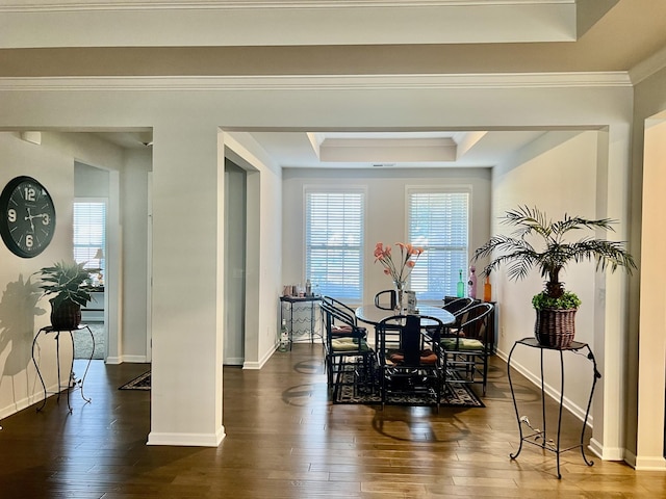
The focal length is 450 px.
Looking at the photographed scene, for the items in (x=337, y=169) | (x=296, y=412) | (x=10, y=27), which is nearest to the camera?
(x=10, y=27)

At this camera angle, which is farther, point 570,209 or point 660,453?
point 570,209

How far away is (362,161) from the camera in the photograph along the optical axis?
6156 mm

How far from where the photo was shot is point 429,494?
102 inches

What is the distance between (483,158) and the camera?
19.0 ft

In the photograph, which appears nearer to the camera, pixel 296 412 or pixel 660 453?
pixel 660 453

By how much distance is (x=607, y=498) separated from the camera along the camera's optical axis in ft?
8.44

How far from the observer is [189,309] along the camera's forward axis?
3145 millimetres

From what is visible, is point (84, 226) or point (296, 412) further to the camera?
point (84, 226)

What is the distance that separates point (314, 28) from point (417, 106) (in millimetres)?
901

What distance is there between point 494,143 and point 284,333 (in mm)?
3643

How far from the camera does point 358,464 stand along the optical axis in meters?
2.93

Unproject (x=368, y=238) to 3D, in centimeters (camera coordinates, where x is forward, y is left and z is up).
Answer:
(664, -53, 16)

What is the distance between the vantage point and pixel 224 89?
310cm

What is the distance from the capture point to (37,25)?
8.56 ft

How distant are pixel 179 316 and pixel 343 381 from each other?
2.18 m

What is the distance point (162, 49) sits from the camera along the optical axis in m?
2.62

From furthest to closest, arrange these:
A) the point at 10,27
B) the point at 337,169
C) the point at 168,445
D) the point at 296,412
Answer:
the point at 337,169 > the point at 296,412 > the point at 168,445 > the point at 10,27

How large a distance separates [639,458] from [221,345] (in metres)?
2.91

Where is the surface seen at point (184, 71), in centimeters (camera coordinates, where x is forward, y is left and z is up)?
(296, 98, 118)

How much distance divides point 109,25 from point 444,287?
17.5 ft

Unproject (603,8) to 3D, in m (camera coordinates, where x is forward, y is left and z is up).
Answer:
(2.18, -1.32, 1.18)

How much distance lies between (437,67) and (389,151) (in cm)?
330
